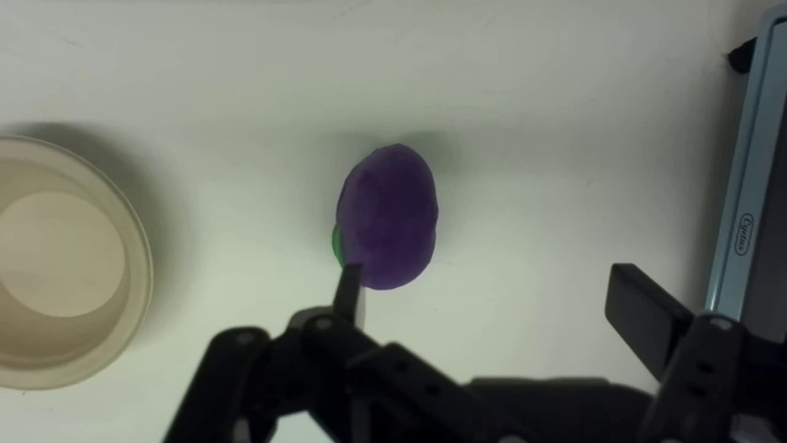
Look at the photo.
Would the white bowl at pixel (75, 250) mostly fit inside a crop of the image's right half? -> no
Would a small pan to the left move the white bowl at pixel (75, 250) closer to the edge of the picture? -> no
